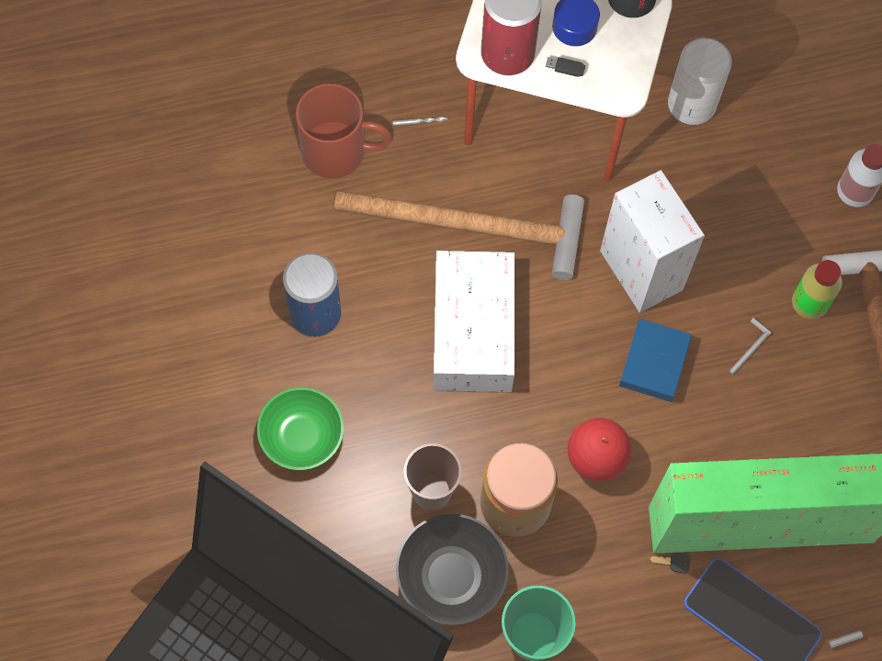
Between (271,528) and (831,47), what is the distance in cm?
104.1

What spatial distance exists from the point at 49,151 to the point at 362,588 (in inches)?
30.85

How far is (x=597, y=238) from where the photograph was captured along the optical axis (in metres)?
2.184

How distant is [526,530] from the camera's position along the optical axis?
2010 mm

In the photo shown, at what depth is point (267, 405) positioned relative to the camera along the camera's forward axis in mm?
2063

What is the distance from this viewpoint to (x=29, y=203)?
2.189m

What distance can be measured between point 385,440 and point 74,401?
15.42 inches

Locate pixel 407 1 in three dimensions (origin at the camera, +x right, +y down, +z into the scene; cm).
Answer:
(-4.6, -45.4, 230.7)

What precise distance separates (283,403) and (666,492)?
1.611ft

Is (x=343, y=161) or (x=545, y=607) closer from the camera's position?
(x=545, y=607)

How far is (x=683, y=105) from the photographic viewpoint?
86.78 inches

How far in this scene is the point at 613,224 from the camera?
207.7 cm

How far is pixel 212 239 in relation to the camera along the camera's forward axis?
2.175 m

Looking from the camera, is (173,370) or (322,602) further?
(173,370)

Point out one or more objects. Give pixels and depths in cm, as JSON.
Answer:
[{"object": "box", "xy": [768, 503], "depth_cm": 186.4}, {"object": "bottle", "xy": [862, 176], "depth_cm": 213.7}]

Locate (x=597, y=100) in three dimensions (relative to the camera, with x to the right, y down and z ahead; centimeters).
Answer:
(18.9, -27.8, 202.1)

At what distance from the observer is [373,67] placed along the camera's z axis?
7.446 feet

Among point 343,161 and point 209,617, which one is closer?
point 209,617
